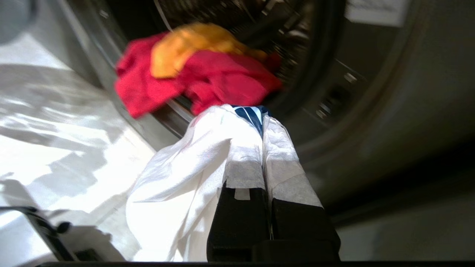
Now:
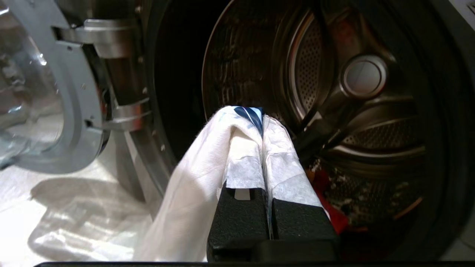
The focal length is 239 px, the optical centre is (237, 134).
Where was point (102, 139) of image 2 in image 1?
[30, 0]
